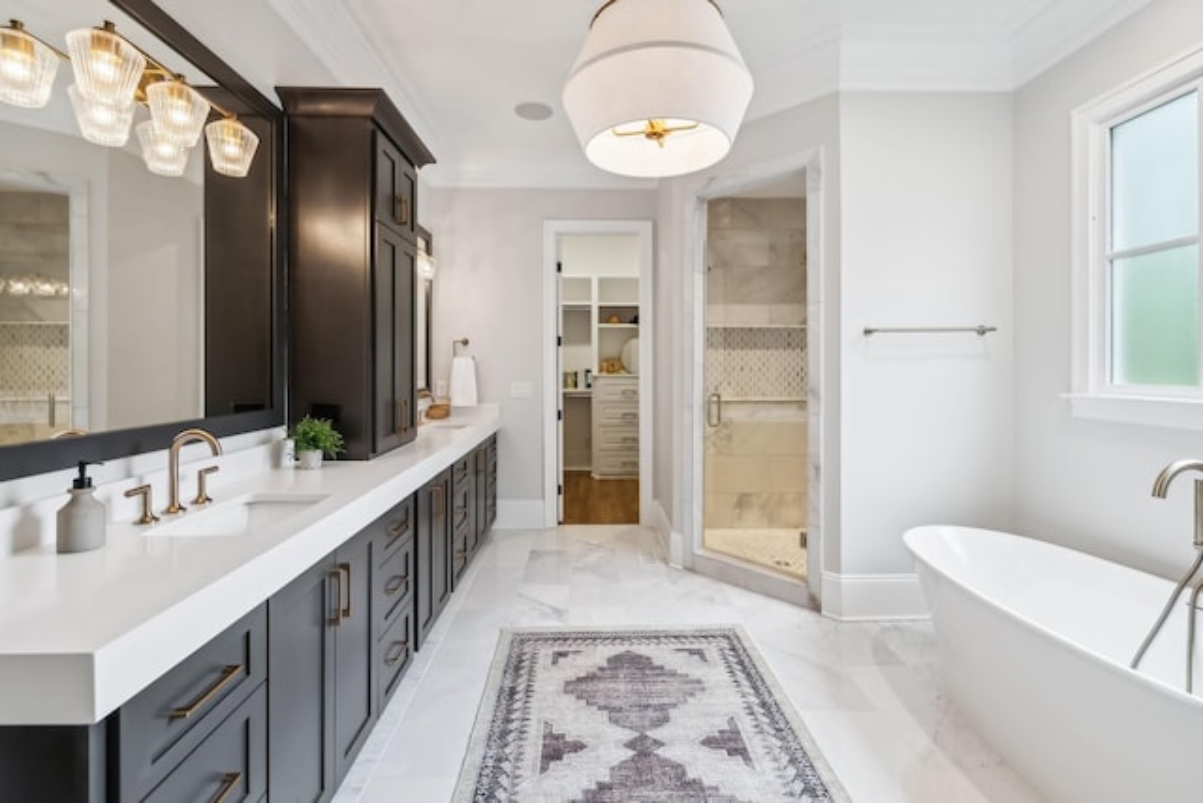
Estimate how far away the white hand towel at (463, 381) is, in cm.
437.5
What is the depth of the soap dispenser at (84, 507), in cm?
123.3
